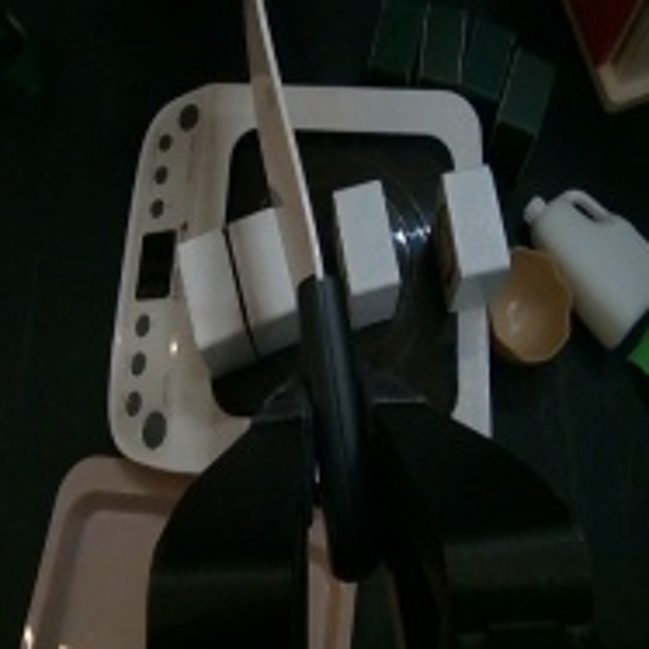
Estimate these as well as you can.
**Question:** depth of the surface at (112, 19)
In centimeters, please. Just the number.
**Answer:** 34.8

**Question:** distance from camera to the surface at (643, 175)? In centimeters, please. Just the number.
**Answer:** 30.7

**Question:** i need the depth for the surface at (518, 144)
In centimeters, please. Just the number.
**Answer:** 28.0

